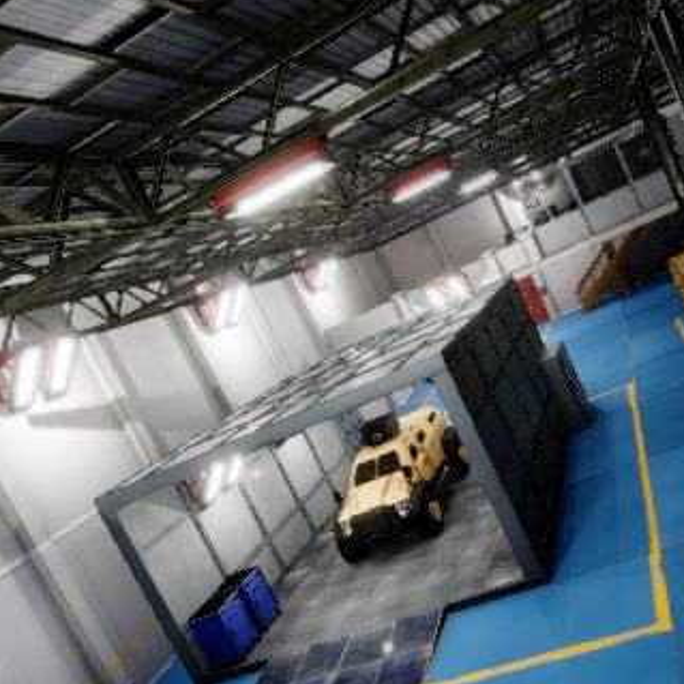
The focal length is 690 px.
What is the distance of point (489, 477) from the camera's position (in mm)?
11584

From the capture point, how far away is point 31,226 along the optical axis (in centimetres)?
808

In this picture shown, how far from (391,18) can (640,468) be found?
10.4 meters

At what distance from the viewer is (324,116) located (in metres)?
8.73

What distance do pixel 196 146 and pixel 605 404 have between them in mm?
13711

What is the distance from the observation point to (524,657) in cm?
1007

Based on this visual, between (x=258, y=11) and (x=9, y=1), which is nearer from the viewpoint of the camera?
(x=9, y=1)

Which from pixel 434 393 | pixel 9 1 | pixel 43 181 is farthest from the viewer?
pixel 434 393

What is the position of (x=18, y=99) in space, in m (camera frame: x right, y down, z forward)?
(-3.09, -2.38, 7.31)

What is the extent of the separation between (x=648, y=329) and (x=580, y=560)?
631 inches

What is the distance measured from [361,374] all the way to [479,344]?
2.53 m

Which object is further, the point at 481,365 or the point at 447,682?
the point at 481,365

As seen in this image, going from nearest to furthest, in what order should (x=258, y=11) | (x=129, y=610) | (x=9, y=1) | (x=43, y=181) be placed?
(x=9, y=1) → (x=258, y=11) → (x=43, y=181) → (x=129, y=610)

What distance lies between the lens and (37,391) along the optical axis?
56.1 feet

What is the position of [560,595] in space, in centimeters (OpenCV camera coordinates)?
(373, 427, 1112)

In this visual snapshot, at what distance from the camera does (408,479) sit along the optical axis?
16.1m

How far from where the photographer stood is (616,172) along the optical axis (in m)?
34.9

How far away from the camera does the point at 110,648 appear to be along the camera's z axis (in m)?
15.6

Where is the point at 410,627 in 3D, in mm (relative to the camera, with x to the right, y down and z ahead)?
(1322, 5188, 12412)

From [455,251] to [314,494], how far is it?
2179 cm

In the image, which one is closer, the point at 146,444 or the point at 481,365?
the point at 481,365

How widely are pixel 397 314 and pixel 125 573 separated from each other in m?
15.4

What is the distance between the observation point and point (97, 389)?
1862 centimetres
